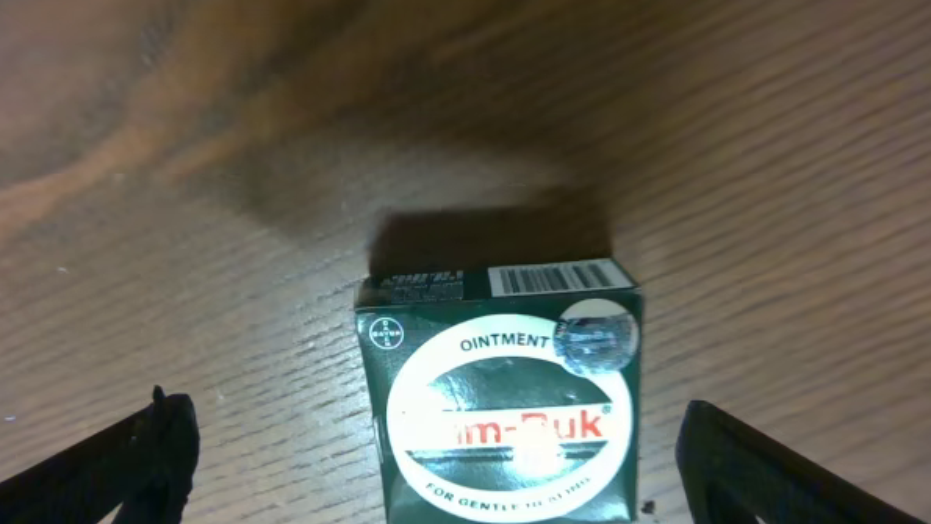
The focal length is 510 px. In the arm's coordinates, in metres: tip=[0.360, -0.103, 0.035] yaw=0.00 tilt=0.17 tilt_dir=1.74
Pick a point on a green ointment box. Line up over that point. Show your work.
Green ointment box: at (501, 343)
Where the gripper would land: (438, 389)
Gap right in the image ≈ 0.014 m
Gap up in the image ≈ 0.011 m
Image right, in the arm's axes = (cos(yaw), sin(yaw)) = (cos(0.00), sin(0.00)) = (1.000, 0.000)
Image up, in the arm's axes = (-sin(yaw), cos(yaw)) = (0.000, 1.000)
Move = gap right × image right + gap up × image up = 0.014 × (1.000, 0.000) + 0.011 × (0.000, 1.000) = (0.014, 0.011) m
Target = tip + move = (0.360, -0.103) + (0.014, 0.011) = (0.374, -0.092) m
Distance to move = √(0.014² + 0.011²) = 0.018 m
Lined up before the move (within 0.02 m)? 0.018 < 0.02, so yes
